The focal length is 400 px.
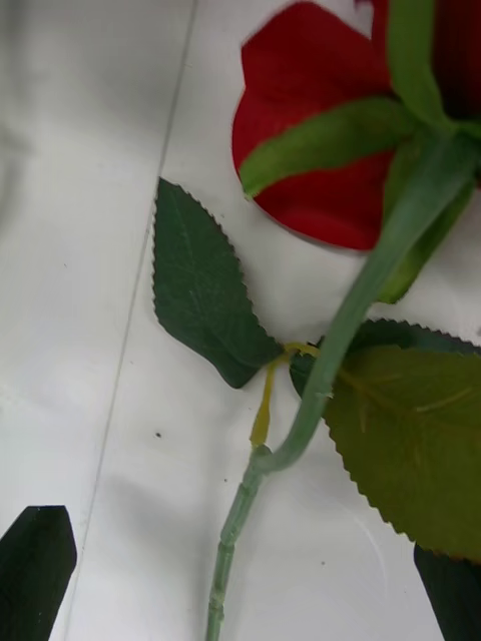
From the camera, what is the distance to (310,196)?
89mm

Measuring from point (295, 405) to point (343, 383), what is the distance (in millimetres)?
22

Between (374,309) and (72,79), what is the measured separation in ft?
0.301

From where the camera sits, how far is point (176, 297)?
102mm

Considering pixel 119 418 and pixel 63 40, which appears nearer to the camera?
pixel 63 40

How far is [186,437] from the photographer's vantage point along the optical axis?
0.123 metres

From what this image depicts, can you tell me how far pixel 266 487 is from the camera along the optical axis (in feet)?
0.413

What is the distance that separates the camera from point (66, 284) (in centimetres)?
11.0

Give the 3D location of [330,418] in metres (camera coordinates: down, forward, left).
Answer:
(0.024, 0.098, -0.023)

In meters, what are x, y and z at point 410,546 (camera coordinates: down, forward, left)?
(0.073, 0.127, -0.057)

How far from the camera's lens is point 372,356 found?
0.097m

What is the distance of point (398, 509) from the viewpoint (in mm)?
72

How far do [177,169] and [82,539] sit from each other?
13.6 cm

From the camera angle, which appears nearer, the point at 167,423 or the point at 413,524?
the point at 413,524

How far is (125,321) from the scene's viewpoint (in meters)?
0.112

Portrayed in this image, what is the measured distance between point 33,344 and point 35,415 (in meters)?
0.026

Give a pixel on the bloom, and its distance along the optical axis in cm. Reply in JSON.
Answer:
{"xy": [301, 70], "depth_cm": 7.9}

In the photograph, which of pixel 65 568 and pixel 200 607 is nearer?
pixel 65 568
